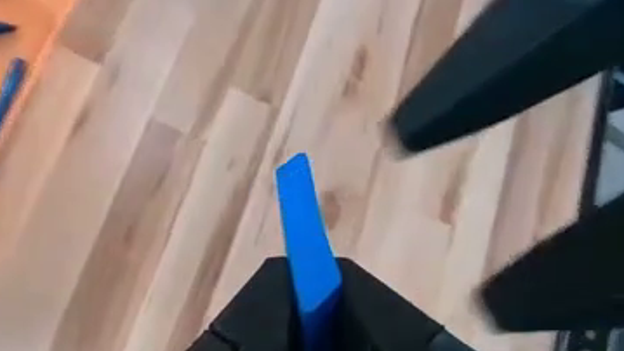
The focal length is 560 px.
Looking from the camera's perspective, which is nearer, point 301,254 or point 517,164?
point 301,254

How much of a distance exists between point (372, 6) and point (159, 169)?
242mm

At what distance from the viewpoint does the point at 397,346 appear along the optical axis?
2.81 inches

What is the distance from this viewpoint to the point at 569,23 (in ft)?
0.284

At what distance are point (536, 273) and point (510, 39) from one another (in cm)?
5.3

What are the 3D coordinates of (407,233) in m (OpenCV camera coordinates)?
(0.077, 0.048, 0.472)

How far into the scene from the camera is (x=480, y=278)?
0.499m

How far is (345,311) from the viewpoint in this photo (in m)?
0.084

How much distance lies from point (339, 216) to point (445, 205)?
10.6cm

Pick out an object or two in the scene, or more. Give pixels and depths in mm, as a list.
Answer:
- blue eraser (301,263): 94 mm

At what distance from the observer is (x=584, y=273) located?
4.55 inches

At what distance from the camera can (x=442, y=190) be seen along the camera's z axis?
0.497m

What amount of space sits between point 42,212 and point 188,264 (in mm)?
102

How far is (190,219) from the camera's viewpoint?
389mm

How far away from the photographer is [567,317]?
0.114m

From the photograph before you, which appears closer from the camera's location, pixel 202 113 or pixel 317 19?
pixel 202 113

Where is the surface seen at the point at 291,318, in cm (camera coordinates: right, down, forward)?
(-0.3, 2.1, 8.1)

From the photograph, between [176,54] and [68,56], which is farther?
[176,54]
